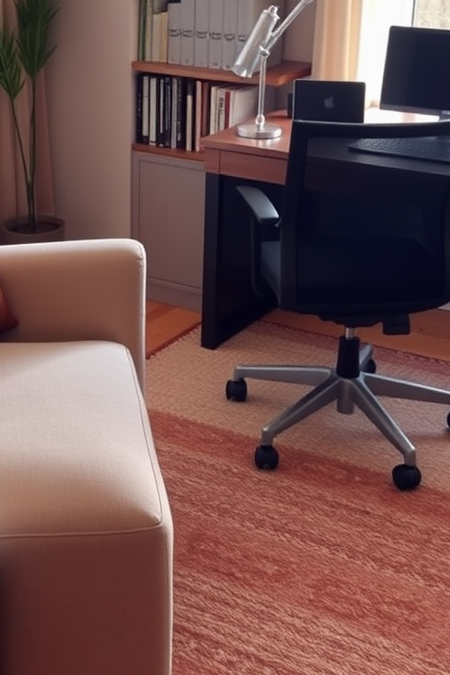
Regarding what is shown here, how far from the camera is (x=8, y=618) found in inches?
70.0

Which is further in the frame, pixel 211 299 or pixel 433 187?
pixel 211 299

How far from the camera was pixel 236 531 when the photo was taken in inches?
101

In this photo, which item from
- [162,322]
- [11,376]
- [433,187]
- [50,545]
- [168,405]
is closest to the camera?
[50,545]

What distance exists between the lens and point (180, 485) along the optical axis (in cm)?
274

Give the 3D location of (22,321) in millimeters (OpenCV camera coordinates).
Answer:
(-426, -33, 2406)

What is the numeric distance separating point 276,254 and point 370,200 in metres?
0.32

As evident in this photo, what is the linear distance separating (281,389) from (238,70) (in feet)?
2.93

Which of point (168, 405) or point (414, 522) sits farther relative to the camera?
point (168, 405)

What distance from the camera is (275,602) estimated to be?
2.34 metres

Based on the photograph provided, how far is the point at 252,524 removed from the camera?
2.60m

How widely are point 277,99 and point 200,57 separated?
1.03 feet

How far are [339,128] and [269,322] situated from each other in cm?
131

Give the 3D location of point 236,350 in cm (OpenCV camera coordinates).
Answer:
(3, 4, 348)

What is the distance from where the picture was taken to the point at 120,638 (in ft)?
5.94

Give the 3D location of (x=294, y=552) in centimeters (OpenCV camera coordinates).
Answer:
(14, 45, 251)

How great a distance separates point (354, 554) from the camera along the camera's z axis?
2.52 meters

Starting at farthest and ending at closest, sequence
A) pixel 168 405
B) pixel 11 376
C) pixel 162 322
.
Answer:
pixel 162 322
pixel 168 405
pixel 11 376

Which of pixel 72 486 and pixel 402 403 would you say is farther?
pixel 402 403

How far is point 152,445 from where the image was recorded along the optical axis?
78.8 inches

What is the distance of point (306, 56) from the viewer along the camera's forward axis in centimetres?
371

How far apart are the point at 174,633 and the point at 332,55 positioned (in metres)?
1.94

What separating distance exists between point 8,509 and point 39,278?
76 cm
